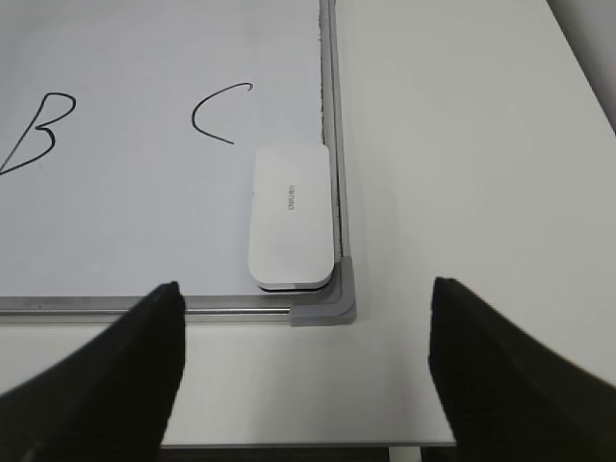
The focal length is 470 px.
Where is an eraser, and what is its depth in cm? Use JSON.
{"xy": [290, 217], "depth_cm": 34.6}
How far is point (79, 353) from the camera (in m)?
0.085
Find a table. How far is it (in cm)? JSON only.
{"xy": [462, 144], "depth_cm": 42.8}
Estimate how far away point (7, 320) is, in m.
0.338
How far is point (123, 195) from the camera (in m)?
0.398
